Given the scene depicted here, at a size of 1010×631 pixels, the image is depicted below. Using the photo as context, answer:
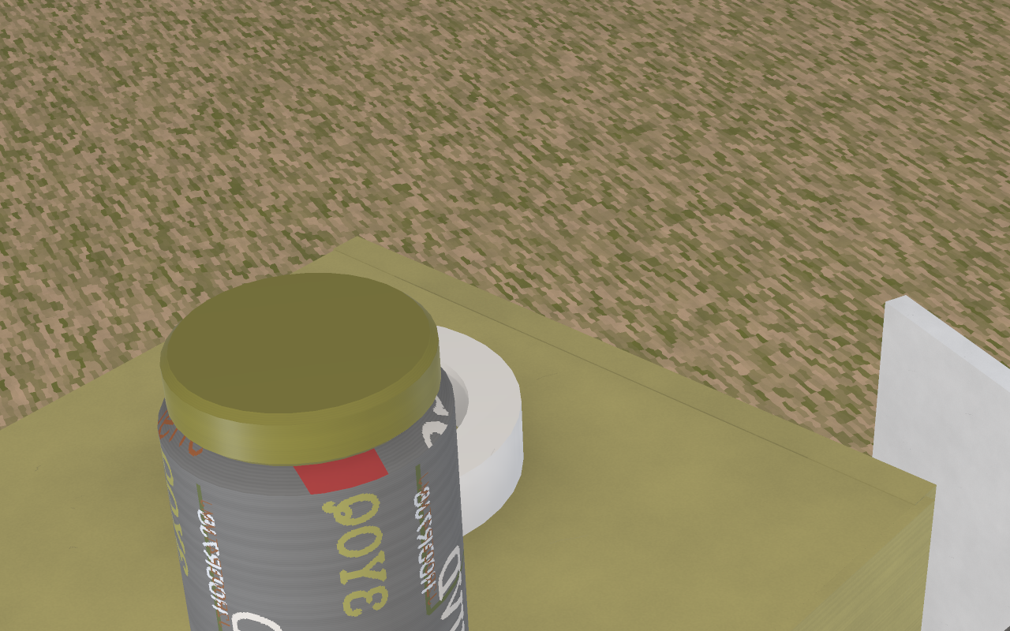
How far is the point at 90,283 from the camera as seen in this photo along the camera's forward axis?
11.929 feet

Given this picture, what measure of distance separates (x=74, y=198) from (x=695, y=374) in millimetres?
1468

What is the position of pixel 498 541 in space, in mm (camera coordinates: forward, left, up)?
(600, 2, -74)

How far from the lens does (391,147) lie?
4104mm

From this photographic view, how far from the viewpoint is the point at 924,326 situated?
141.3 centimetres

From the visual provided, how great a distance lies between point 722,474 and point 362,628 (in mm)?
205

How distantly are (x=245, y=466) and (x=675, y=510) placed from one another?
0.702 ft

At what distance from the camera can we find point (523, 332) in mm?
708

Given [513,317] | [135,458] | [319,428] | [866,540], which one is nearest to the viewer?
[319,428]

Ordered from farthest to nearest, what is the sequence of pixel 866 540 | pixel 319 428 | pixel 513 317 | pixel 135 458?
pixel 513 317 > pixel 135 458 > pixel 866 540 > pixel 319 428

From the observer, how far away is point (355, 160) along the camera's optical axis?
4.05 meters

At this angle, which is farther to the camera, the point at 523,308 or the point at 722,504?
the point at 523,308

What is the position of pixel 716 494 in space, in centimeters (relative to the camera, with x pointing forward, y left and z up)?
(61.7, -7.1, -6.0)

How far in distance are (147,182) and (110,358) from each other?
70.5 cm

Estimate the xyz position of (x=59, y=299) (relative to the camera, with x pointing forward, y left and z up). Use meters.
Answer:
(3.588, 0.866, 0.031)

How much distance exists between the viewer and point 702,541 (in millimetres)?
597

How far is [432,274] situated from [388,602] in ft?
1.00

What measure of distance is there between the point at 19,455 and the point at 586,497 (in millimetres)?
202

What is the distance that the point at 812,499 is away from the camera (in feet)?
2.01

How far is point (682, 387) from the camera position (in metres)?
0.67

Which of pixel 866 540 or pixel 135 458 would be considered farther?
pixel 135 458

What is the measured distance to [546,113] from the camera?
166.29 inches
